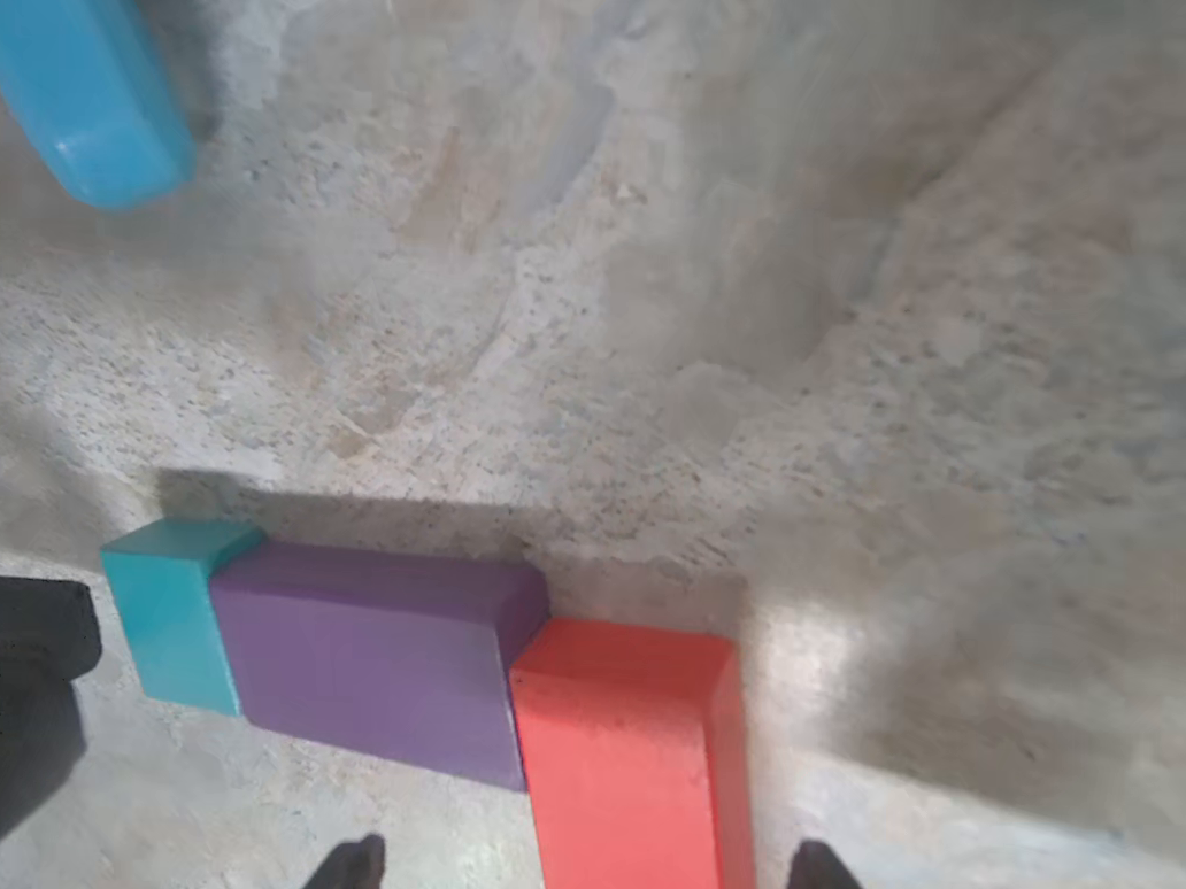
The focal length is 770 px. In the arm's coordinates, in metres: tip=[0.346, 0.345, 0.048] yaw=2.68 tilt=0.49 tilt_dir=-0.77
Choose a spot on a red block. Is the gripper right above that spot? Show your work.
Red block: at (629, 755)
Spot straight below the gripper: (628, 794)
Error right in the picture: about -0.001 m
Error up in the picture: about 0.006 m
Picture right, in the arm's axes = (cos(yaw), sin(yaw)) = (cos(2.68), sin(2.68)) = (-0.895, 0.445)
Picture up, in the arm's axes = (-sin(yaw), cos(yaw)) = (-0.445, -0.895)
Move = error right * picture right + error up * picture up = -0.001 * (-0.895, 0.445) + 0.006 * (-0.445, -0.895) = (-0.002, -0.006) m
Goal = tip + move = (0.346, 0.345) + (-0.002, -0.006) = (0.344, 0.339) m
Length of the move = sqrt((-0.002)^2 + (-0.006)^2) = 0.006 m
Lined up (within 0.02 m)? 0.006 < 0.02, so yes
